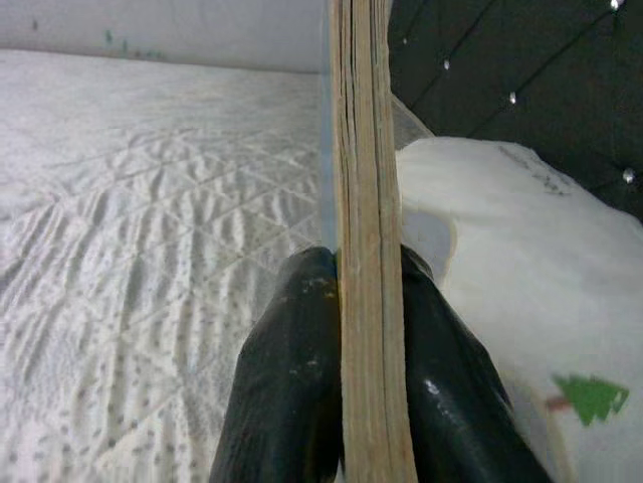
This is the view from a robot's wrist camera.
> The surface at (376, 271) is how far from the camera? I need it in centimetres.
About 6.3 cm
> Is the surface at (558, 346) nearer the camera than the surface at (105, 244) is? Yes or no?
Yes
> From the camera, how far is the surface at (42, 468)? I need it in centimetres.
About 33.8 cm
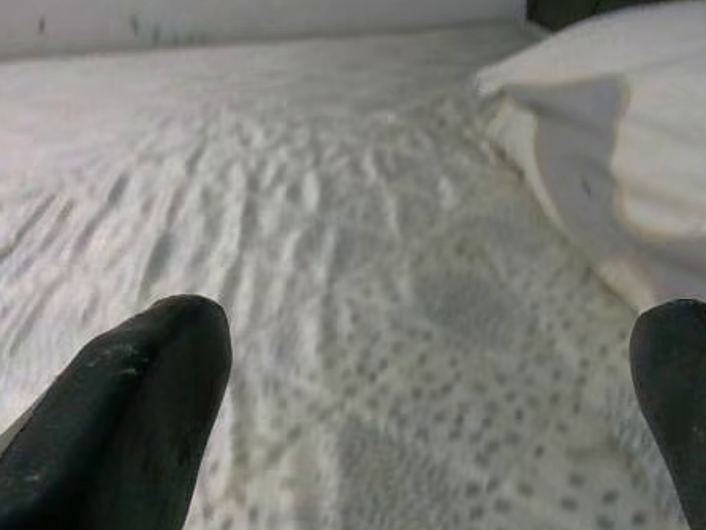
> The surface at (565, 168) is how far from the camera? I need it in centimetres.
About 50.2 cm
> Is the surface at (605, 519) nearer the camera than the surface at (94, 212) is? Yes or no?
Yes
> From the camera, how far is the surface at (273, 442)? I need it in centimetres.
About 35.3 cm
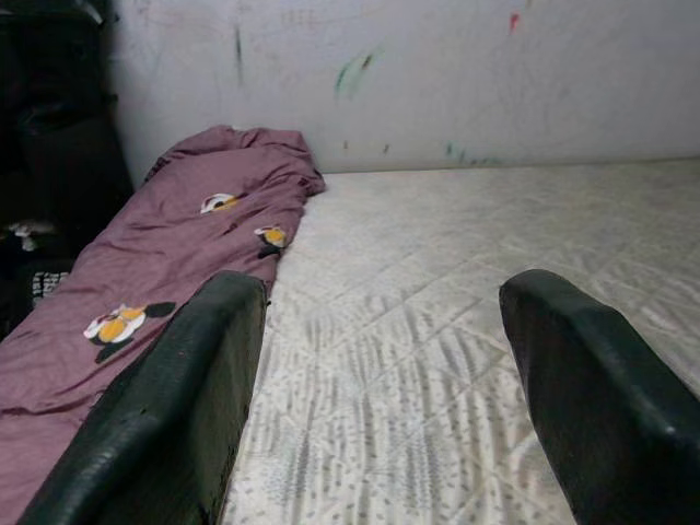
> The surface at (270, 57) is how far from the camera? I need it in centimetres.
About 118.4 cm
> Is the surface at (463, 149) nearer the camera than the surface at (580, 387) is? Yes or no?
No
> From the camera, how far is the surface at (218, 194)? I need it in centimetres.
About 108.9 cm
